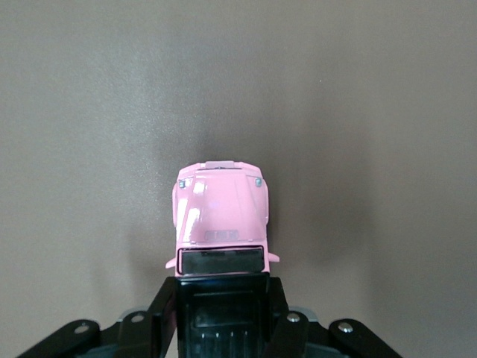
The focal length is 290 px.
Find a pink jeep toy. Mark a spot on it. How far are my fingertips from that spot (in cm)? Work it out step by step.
Where the fingertips would meet: pixel (222, 291), depth ≈ 16.4 cm
Pink jeep toy: pixel (219, 197), depth ≈ 14.6 cm
Forward = object depth - fingertip depth = 14.6 - 16.4 = -1.8 cm
Right of the fingertips ≈ 0.0 cm
Down from the fingertips ≈ -5.5 cm
Total distance = √(forward² + right² + down²) = √((-1.8)² + 0.0² + (-5.5)²) = 5.8 cm
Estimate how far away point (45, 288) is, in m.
0.168
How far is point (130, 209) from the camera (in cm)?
16.9
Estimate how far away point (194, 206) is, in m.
0.144
